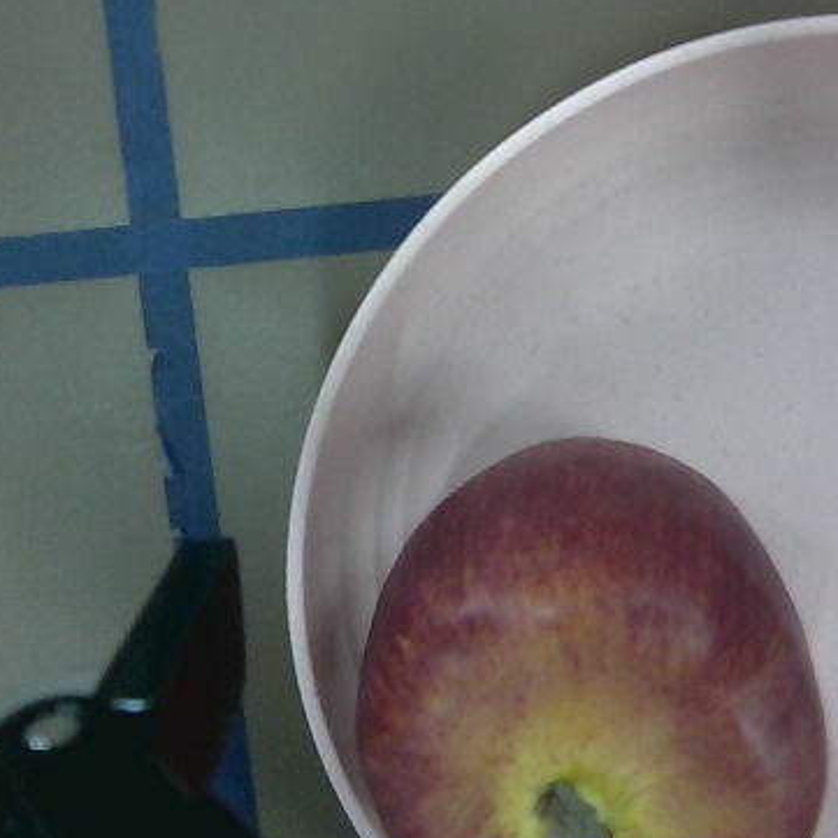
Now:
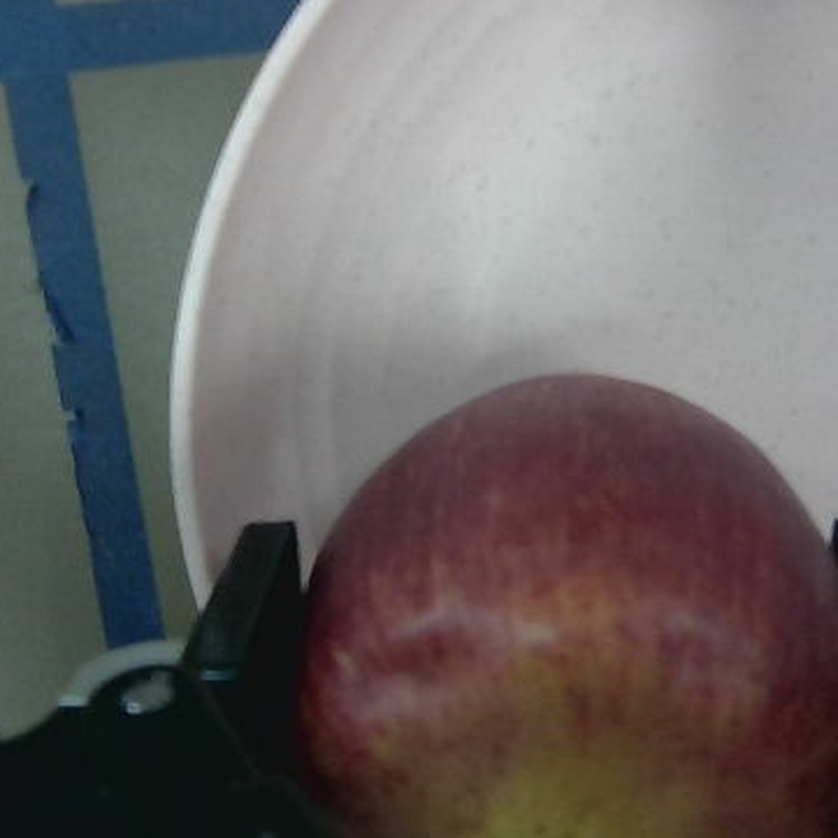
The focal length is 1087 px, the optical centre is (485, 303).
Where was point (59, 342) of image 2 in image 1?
[170, 475]
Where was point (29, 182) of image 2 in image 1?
[153, 351]
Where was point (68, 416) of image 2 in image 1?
[174, 533]
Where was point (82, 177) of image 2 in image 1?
[194, 346]
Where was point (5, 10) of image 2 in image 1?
[142, 223]
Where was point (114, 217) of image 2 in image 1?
[219, 377]
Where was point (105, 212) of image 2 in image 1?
[211, 373]
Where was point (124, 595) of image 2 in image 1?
hidden
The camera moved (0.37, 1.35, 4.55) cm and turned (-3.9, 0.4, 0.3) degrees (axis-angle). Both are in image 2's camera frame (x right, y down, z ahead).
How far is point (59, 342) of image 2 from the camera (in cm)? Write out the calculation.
Match in image 1: (170, 475)
Lens distortion: small
Corrected for the turn = (170, 475) rotated by (3.9, -0.4, -0.3) degrees = (165, 402)
Disparity in x = 165 - 59 = 106 px
Pixels from centre = 165 - 485 = -320 px
Depth = (focal length * move right - pixels from centre * move ahead) / disparity = (1087 * 0.37 - (-320) * 4.55) / 106 = (402.19 - (-1456)) / 106 = 1858.19 / 106 = 17.5 cm
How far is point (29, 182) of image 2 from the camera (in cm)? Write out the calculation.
Match in image 1: (153, 351)
Lens distortion: small
Corrected for the turn = (153, 351) rotated by (3.9, -0.4, -0.3) degrees = (145, 279)
Disparity in x = 145 - 29 = 116 px
Pixels from centre = 145 - 485 = -340 px
Depth = (focal length * move right - pixels from centre * move ahead) / disparity = (1087 * 0.37 - (-340) * 4.55) / 116 = (402.19 - (-1547)) / 116 = 1949.19 / 116 = 16.8 cm
